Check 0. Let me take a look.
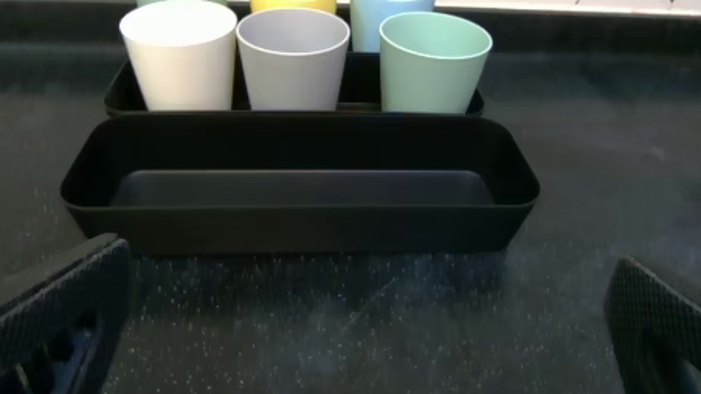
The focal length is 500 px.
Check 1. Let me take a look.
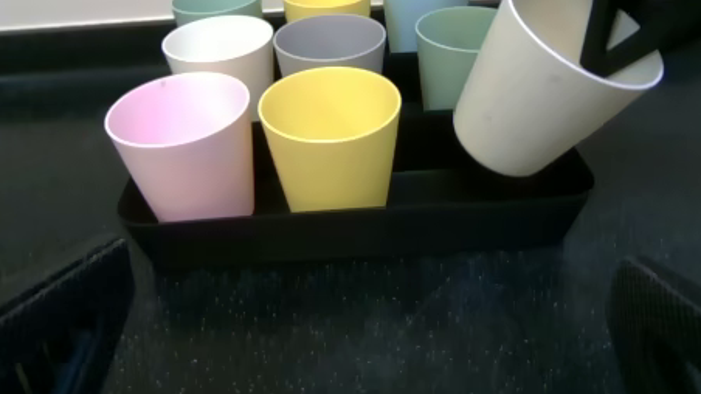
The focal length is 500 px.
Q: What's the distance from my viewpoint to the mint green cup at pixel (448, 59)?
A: about 31.2 centimeters
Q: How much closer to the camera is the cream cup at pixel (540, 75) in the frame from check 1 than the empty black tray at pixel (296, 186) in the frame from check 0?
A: 11.9 centimeters
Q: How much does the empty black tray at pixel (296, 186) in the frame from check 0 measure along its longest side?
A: about 26.2 centimeters
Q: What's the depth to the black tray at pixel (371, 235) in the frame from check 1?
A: about 26.9 centimeters
